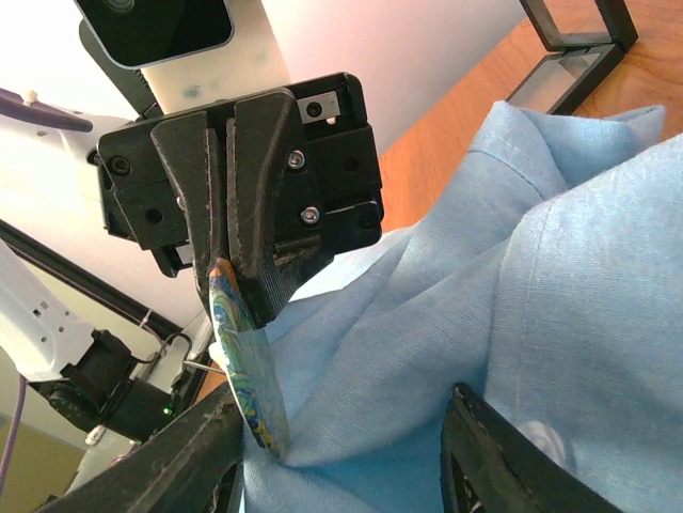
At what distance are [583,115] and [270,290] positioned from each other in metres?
0.226

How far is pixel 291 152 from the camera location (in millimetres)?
131

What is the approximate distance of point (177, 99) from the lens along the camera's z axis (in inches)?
5.89

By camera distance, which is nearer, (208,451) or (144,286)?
(208,451)

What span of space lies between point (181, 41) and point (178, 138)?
0.113ft

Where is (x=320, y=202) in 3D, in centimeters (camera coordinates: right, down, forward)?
(-0.7, -1.8, 14.8)

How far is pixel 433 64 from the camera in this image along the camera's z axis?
522 mm

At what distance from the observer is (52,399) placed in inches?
16.66

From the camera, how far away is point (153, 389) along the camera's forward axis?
49.4cm

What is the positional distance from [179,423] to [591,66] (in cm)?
28.2

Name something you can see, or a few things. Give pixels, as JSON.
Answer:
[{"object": "brooch", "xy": [241, 369]}]

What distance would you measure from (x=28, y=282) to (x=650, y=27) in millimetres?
530

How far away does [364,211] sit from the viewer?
6.37 inches

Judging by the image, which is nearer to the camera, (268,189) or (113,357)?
(268,189)

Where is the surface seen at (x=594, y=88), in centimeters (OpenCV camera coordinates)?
(15.0, -9.8, 24.3)

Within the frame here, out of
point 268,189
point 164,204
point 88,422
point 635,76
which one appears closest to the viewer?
point 268,189

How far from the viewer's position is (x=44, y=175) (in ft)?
0.868

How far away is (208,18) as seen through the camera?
0.130 metres
